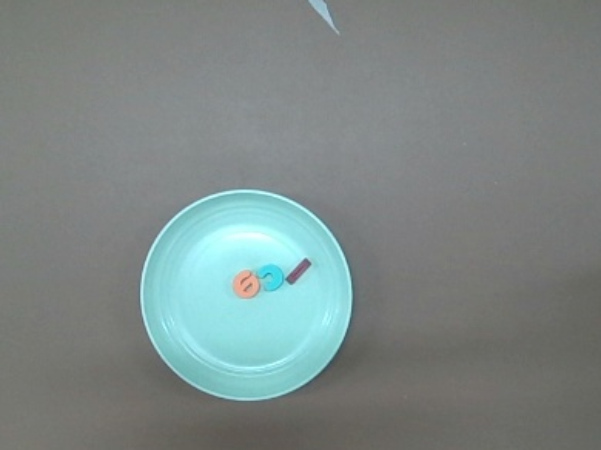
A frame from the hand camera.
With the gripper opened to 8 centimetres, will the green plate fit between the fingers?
No.

